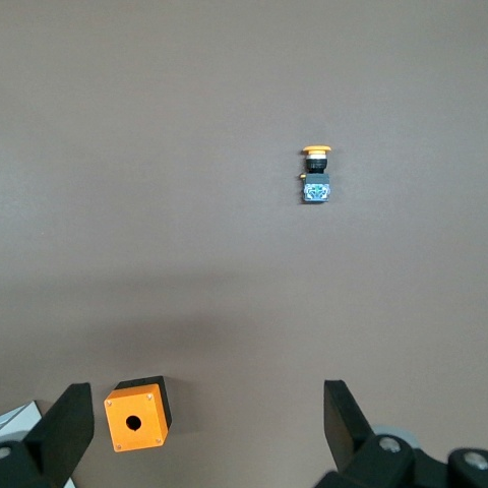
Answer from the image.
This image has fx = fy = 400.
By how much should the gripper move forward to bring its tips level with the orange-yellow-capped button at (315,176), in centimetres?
39.3 cm
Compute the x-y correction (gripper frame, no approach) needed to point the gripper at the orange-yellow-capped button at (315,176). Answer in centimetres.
12.7 cm right and 11.0 cm up
